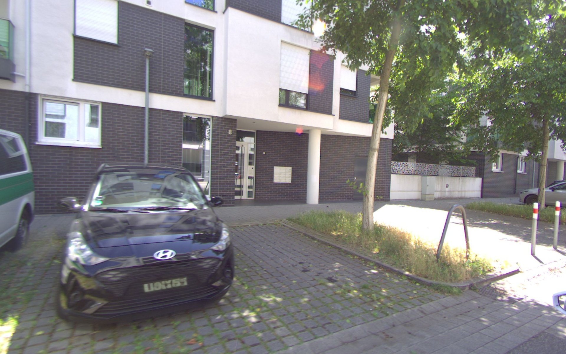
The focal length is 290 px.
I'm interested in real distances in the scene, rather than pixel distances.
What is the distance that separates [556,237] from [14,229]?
11681 mm

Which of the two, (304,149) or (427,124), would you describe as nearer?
(304,149)

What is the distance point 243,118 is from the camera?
1051cm

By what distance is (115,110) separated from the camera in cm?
845

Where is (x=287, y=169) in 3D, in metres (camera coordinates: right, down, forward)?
(0.11, -0.44, 13.38)

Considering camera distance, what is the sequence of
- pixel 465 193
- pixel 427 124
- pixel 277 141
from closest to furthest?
pixel 277 141, pixel 427 124, pixel 465 193

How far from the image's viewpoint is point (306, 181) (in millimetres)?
12360

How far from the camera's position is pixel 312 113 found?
11.4 metres

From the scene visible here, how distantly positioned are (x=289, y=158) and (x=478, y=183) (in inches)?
549

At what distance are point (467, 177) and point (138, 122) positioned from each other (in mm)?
19001

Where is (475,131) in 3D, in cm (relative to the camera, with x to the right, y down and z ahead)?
(827, -199, 1263)

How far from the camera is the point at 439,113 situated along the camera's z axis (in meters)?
15.3

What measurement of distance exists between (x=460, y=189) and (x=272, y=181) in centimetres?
1263

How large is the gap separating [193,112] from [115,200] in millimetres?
5918

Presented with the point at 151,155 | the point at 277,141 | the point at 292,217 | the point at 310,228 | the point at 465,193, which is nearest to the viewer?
the point at 310,228

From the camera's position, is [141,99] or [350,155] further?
[350,155]

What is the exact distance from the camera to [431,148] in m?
18.3

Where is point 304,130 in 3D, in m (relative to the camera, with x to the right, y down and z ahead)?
(0.89, -2.12, 13.09)

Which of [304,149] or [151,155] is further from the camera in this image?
[304,149]

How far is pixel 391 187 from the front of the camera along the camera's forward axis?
49.2ft

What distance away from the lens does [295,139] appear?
13.4m

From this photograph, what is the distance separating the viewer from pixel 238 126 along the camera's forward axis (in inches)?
501

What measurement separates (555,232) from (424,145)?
11.7m
